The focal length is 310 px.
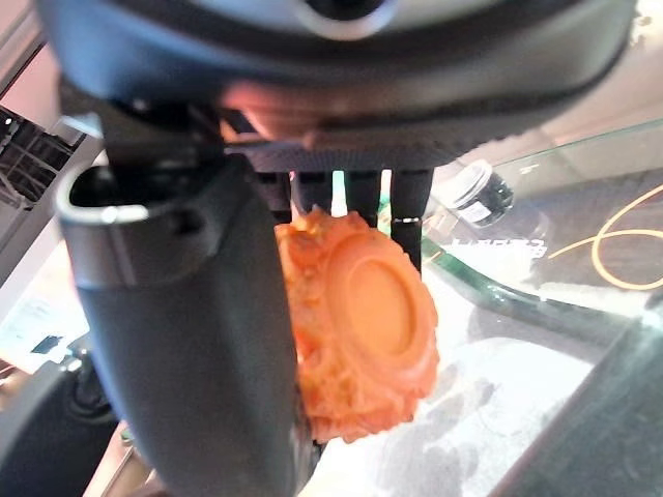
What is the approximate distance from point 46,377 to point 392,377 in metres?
0.140

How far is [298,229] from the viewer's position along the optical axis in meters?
0.104

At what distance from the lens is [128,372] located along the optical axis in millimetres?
49

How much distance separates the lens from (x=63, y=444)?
0.385ft

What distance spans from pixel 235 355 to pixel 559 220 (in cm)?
38.4

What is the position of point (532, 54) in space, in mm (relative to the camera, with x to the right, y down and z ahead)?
(28, -29, 43)

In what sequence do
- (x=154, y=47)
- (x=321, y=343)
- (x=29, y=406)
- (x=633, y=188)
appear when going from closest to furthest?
(x=154, y=47)
(x=321, y=343)
(x=29, y=406)
(x=633, y=188)

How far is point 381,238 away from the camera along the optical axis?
0.110 m

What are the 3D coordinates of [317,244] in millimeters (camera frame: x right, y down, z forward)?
(-5, -5, 100)

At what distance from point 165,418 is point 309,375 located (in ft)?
0.125

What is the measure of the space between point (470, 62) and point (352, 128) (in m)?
0.020

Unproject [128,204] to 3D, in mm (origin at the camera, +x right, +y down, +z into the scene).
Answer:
(-32, -9, 49)

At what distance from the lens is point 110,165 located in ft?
0.162

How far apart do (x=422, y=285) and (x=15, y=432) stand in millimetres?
159

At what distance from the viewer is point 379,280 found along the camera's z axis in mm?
105

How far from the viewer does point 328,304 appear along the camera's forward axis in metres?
0.091

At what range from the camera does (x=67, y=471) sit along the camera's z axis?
11.8 cm

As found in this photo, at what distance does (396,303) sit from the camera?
10.5 centimetres

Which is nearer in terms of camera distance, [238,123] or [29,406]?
[238,123]

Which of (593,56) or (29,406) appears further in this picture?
(29,406)

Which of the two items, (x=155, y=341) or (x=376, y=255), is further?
(x=376, y=255)

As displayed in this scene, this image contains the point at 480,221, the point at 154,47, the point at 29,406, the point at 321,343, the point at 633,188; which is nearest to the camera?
the point at 154,47
